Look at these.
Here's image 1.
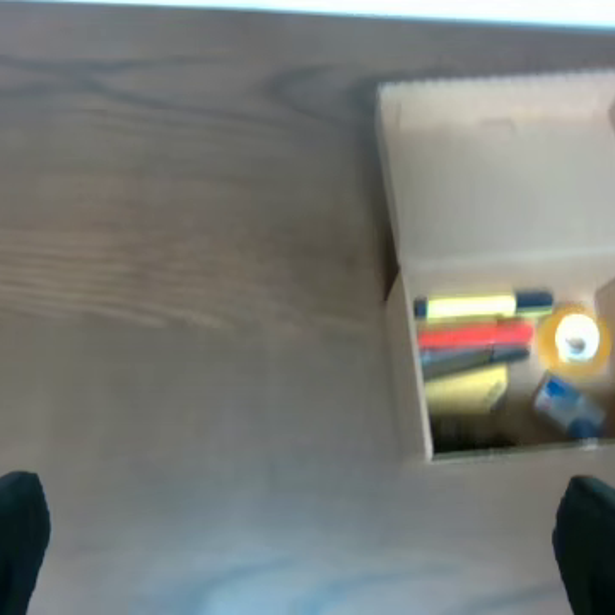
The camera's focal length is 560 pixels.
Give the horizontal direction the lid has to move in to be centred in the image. Left
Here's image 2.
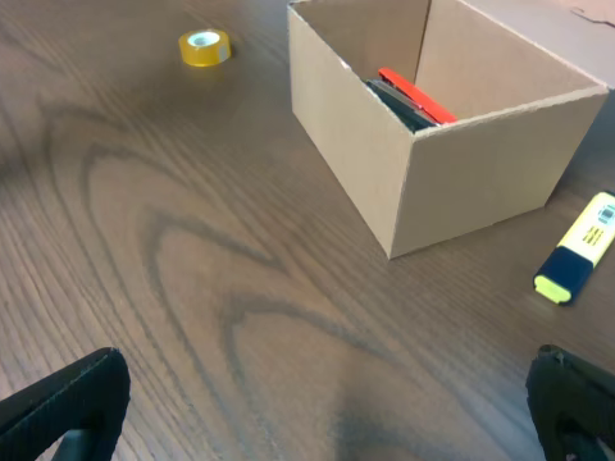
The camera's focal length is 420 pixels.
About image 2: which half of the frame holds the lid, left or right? Right
